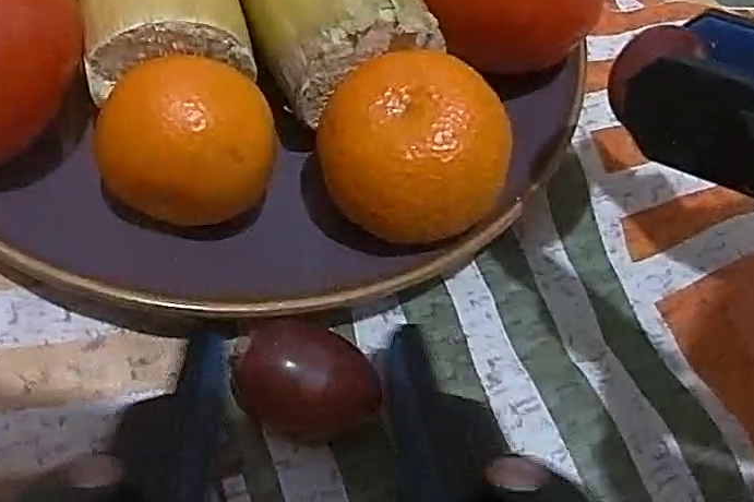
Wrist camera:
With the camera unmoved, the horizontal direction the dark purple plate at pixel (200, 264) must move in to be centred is right.
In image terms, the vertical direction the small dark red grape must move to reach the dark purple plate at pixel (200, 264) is up.
